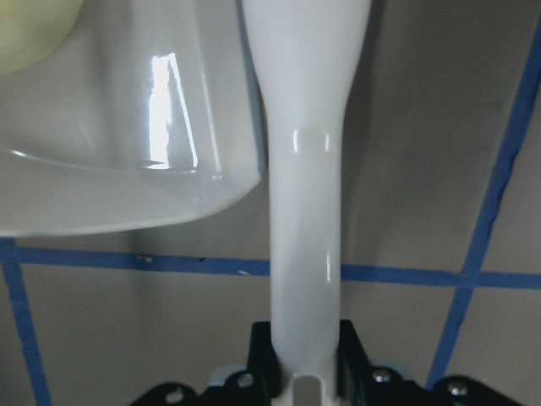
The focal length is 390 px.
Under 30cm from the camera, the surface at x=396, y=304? Yes.
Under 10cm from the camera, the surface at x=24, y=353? No.
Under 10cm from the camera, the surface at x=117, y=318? No.
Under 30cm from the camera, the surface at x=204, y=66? Yes.
